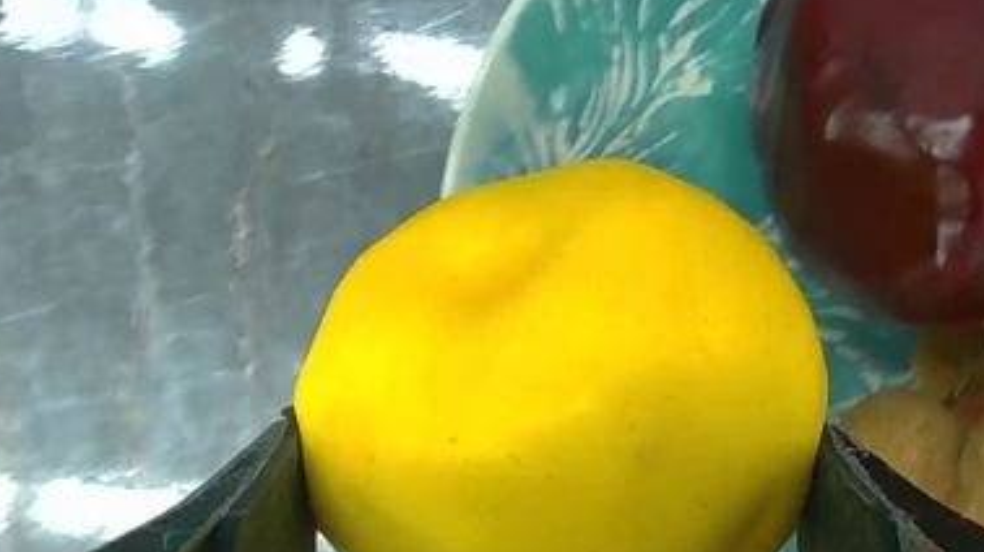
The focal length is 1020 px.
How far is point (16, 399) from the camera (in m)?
0.252
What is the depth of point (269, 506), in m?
0.118
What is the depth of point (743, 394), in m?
0.127
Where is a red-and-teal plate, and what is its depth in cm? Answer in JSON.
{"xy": [620, 50], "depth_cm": 24.9}
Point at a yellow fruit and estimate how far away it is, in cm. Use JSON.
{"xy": [563, 389], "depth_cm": 12.2}
